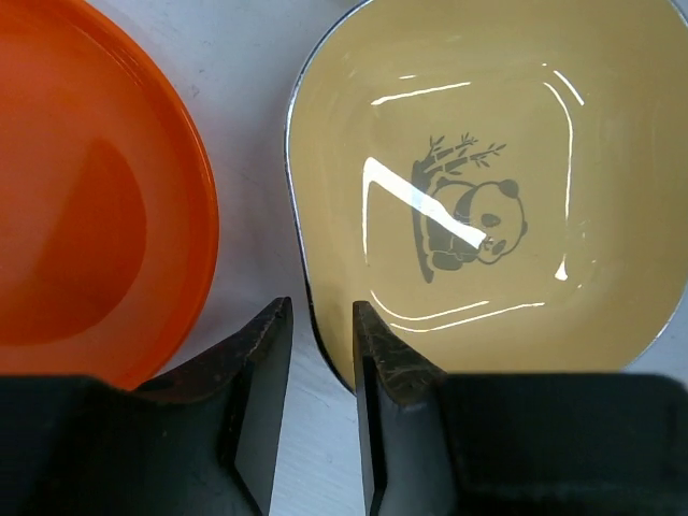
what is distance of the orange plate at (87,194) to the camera Somewhere near 5.7 inches.
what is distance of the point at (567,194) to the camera Somewhere near 7.1 inches.
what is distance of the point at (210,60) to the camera Somewhere near 5.7 inches.
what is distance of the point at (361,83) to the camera Somewhere near 6.0 inches.
